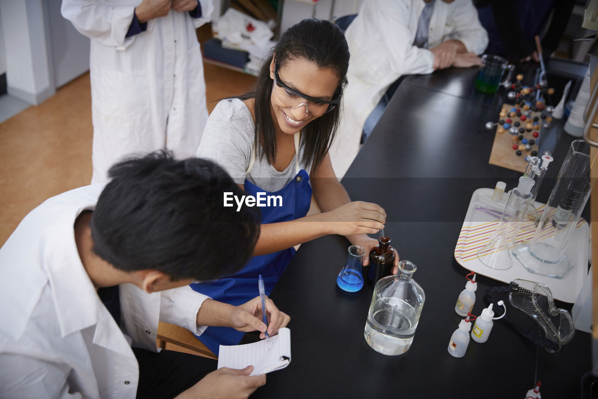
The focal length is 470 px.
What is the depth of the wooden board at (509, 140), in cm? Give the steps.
Opposite edges: (522, 107), (511, 169)
True size ≈ 29.5 cm
Apparent size = √((522 - 511)² + (169 - 107)²) = 63 px
Distance = focal length × true size / apparent size = 470 × 29.5 / 63 = 220.1 cm
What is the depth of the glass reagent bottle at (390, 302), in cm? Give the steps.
Opposite edges: (407, 260), (383, 354)
True size ≈ 25.0 cm
Apparent size = √((407 - 383)² + (354 - 260)²) = 97 px
Distance = focal length × true size / apparent size = 470 × 25.0 / 97 = 121.1 cm
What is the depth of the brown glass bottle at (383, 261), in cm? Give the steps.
Opposite edges: (386, 236), (372, 287)
True size ≈ 15.2 cm
Apparent size = √((386 - 372)² + (287 - 236)²) = 53 px
Distance = focal length × true size / apparent size = 470 × 15.2 / 53 = 134.8 cm
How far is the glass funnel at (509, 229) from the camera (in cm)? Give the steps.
Opposite edges: (533, 180), (490, 267)
True size ≈ 32.2 cm
Apparent size = √((533 - 490)² + (267 - 180)²) = 97 px
Distance = focal length × true size / apparent size = 470 × 32.2 / 97 = 156.0 cm
